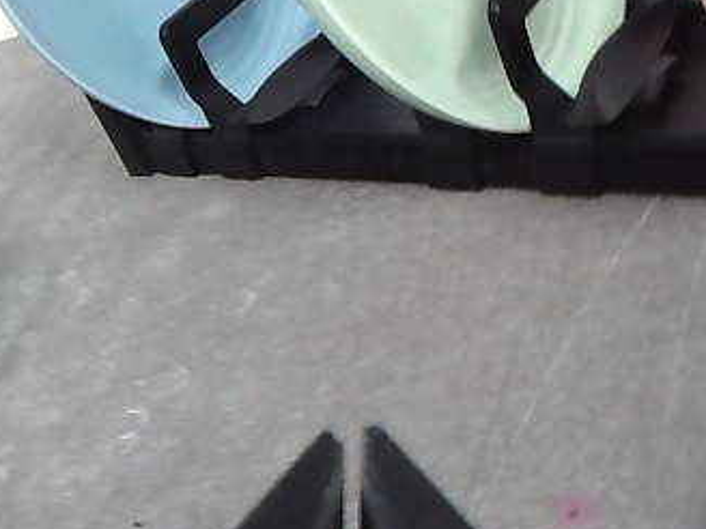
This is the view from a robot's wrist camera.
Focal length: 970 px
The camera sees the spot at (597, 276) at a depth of 321 mm.
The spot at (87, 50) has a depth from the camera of 435 mm.
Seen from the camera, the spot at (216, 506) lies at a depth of 296 mm.
